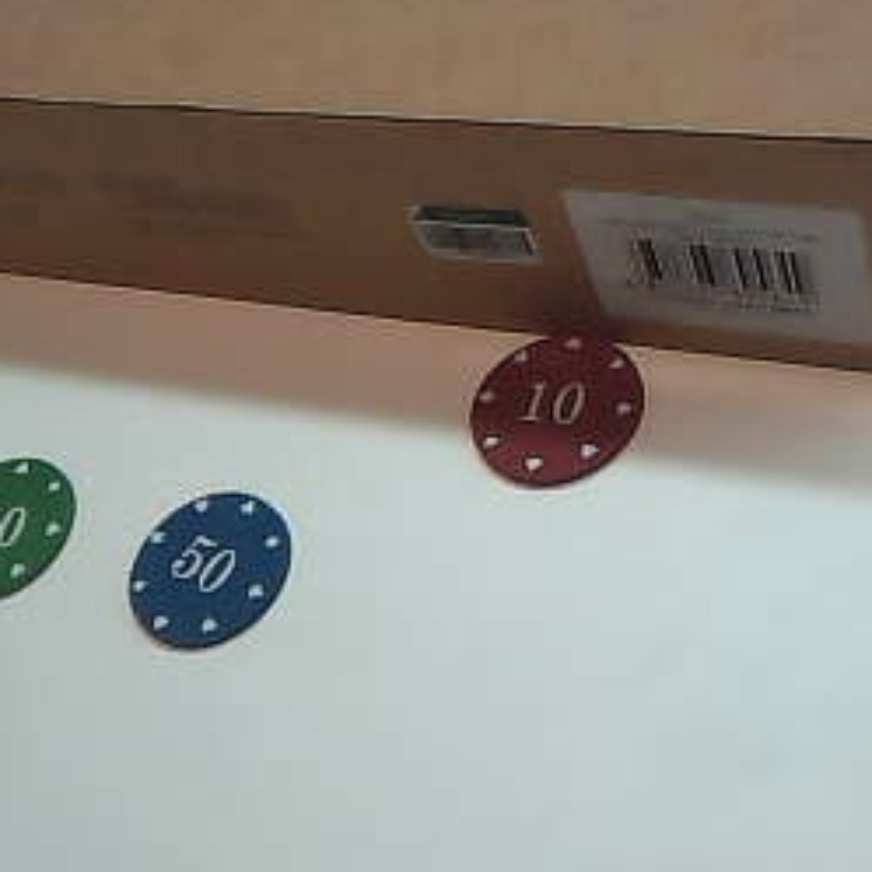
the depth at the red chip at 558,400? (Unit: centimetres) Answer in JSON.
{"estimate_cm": 35}
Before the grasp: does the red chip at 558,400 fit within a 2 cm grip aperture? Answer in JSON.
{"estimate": false}
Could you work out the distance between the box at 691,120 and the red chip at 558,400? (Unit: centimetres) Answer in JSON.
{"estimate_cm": 8}
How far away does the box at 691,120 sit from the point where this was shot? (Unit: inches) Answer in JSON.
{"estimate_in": 11}
